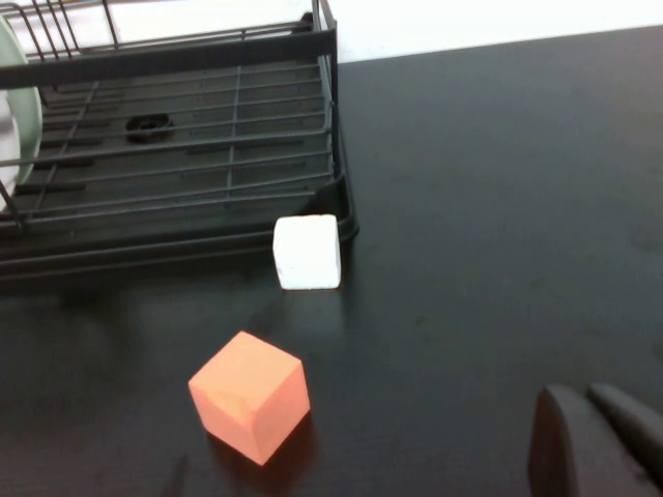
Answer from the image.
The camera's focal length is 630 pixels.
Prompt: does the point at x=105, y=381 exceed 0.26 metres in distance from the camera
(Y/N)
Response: Y.

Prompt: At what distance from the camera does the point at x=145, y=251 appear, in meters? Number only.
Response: 0.402

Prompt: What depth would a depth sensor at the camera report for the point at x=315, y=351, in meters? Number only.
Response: 0.340

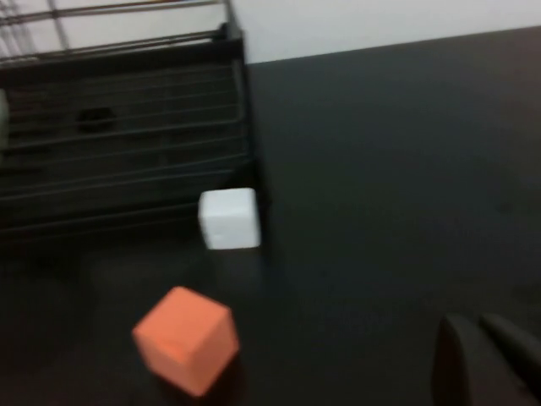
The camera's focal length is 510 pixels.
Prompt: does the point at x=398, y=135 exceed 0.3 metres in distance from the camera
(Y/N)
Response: Y.

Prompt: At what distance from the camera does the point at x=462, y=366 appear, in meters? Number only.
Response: 0.094

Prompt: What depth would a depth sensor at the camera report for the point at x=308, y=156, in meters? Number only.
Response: 0.464

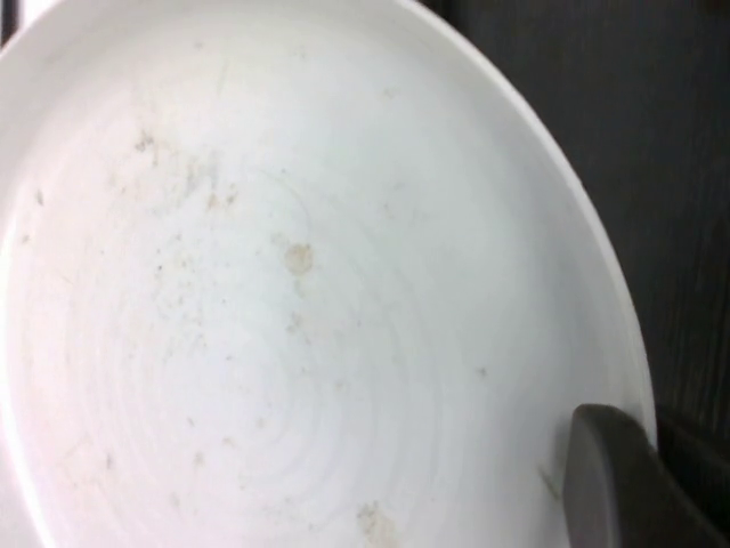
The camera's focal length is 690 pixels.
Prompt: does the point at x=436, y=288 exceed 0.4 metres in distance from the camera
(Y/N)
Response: N.

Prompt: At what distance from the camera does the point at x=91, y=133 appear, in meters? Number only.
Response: 0.187

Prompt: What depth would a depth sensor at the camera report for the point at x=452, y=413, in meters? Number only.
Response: 0.152

